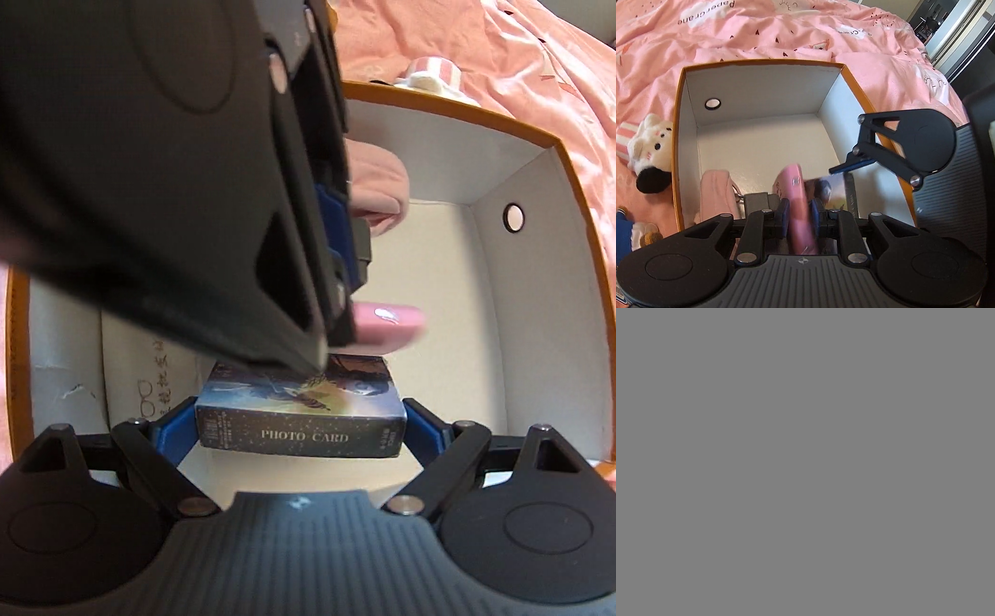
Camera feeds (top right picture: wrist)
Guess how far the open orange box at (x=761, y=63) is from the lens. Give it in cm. around 19.8 centimeters
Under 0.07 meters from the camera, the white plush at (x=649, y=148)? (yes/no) no
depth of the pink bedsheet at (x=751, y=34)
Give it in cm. around 37.3 centimeters
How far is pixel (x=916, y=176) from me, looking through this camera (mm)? around 108 millimeters
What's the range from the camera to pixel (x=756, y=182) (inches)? around 9.5 inches
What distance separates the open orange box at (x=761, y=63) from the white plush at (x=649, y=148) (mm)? around 160 millimeters
